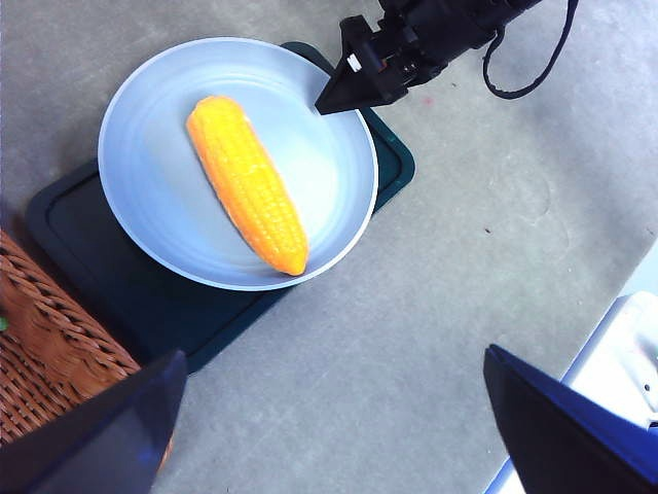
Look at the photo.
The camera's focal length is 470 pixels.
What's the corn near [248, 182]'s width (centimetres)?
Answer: about 4.7 cm
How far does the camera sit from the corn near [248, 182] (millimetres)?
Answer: about 325 mm
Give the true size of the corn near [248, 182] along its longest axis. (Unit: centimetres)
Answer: about 14.5 cm
